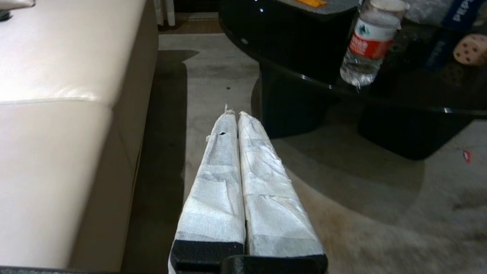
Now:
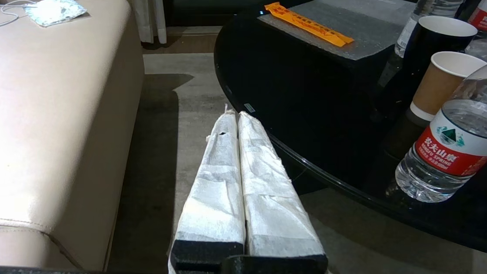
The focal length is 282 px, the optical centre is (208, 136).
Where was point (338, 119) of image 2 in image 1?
[308, 47]
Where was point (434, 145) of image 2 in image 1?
[356, 39]
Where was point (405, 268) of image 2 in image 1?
[370, 184]
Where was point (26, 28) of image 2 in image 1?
out of view
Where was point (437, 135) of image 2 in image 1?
[357, 32]
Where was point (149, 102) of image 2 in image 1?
[162, 71]
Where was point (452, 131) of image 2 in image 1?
[363, 26]
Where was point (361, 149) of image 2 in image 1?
[321, 62]
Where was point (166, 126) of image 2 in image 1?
[177, 88]
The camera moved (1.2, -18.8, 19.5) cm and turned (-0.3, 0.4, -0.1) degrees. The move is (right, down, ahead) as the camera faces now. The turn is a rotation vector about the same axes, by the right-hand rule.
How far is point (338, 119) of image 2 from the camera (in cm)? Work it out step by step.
Same point in image 1: (308, 47)
Lens distortion: small
With the camera's turn undone = (308, 47) rotated by (0.3, -0.4, 0.1) degrees = (306, 46)
Parallax in y = 46 - 119 = -73 px
Pixels from centre = 46 - 136 = -90 px
Depth = (focal length * move down - pixels from centre * move ahead) / parallax = (282 * (-18.8) - (-90) * 19.5) / (-73) = (-5301.6 - (-1755)) / (-73) = -3546.6 / (-73) = 48.6 cm
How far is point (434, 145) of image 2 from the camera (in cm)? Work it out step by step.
Same point in image 1: (356, 39)
Lens distortion: small
With the camera's turn undone = (356, 39) rotated by (0.3, -0.4, 0.1) degrees = (354, 38)
Parallax in y = 38 - 145 = -107 px
Pixels from centre = 38 - 136 = -98 px
Depth = (focal length * move down - pixels from centre * move ahead) / parallax = (282 * (-18.8) - (-98) * 19.5) / (-107) = (-5301.6 - (-1911)) / (-107) = -3390.6 / (-107) = 31.7 cm
